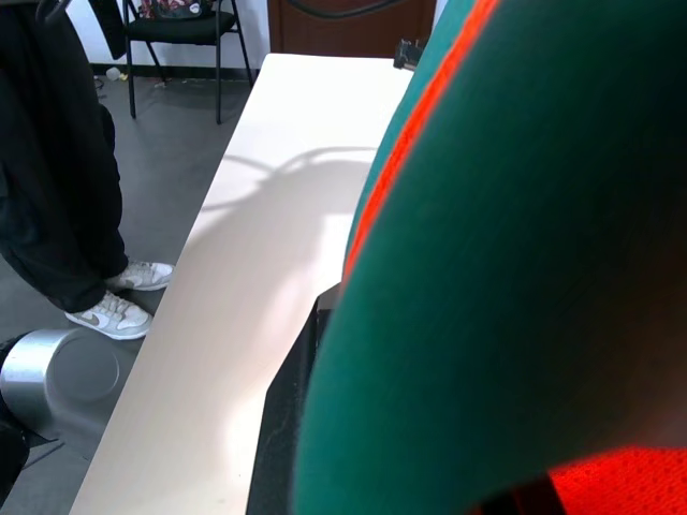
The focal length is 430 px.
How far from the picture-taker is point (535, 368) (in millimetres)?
63

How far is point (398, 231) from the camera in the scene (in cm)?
6.1

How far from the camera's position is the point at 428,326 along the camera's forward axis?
6.1 centimetres

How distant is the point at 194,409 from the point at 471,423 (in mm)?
228

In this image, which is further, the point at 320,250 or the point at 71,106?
the point at 71,106

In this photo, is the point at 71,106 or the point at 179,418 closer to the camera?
the point at 179,418

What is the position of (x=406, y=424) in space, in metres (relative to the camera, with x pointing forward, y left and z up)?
(0.064, -0.010, -0.025)

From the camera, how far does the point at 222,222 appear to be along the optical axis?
1.258 feet

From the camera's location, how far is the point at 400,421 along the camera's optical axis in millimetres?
64

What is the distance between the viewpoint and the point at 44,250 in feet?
2.850

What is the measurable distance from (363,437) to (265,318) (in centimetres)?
24.7

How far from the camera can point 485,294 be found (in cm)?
5.9

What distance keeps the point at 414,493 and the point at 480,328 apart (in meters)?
0.029

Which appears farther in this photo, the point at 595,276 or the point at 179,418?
the point at 179,418

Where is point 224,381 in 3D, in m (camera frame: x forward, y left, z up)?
(0.269, 0.072, -0.079)

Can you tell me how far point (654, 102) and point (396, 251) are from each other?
0.037 m

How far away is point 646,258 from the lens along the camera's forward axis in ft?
0.190

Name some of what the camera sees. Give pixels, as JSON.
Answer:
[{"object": "chair", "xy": [177, 28]}]
